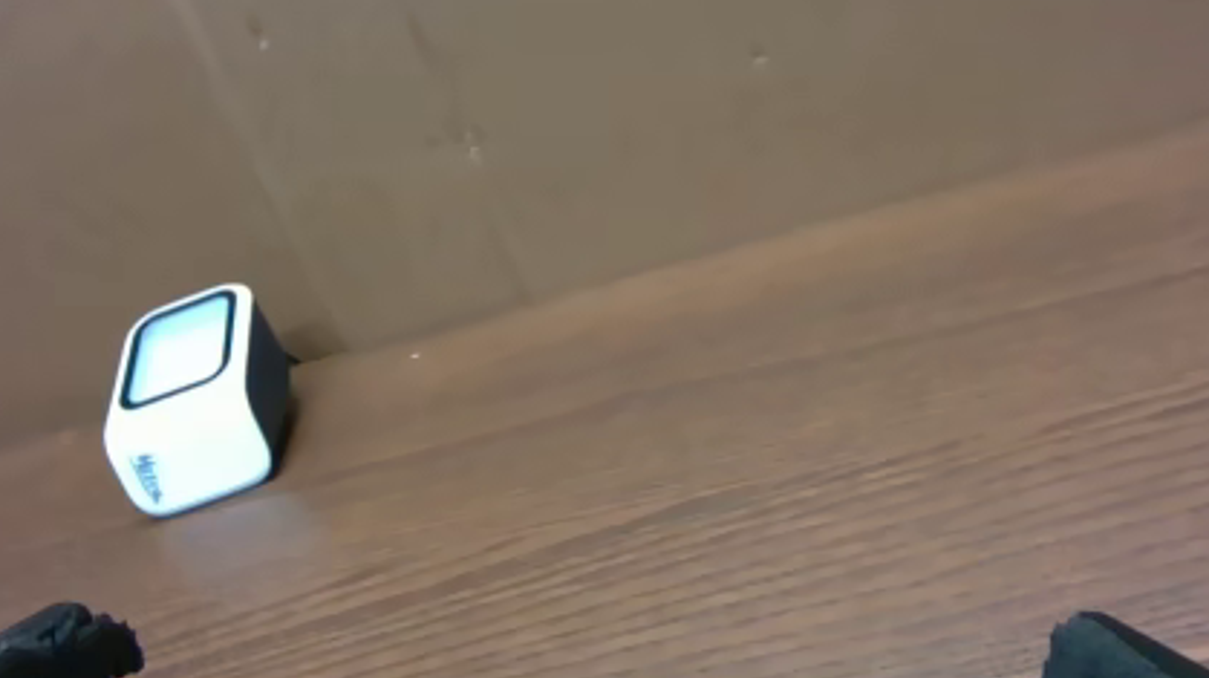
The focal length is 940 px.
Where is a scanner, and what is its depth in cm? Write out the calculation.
Location: (197, 399)
Opposite edges: (105, 435), (289, 366)
Size in pixels = √((289 − 105)² + (435 − 366)²) = 197 px
Real size ≈ 11.6 cm
Distance from the camera = focal length × real size ÷ size in pixels = 940 × 11.6 ÷ 197 = 55.4 cm
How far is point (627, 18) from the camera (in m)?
0.571
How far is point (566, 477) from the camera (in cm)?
45.9
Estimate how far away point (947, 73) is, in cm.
57.1
